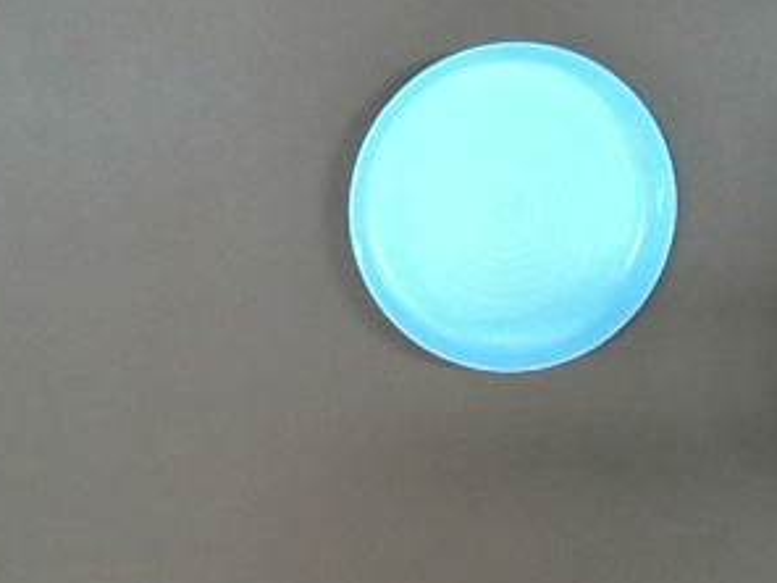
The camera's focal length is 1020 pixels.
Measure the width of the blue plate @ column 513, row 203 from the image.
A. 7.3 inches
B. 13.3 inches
A.
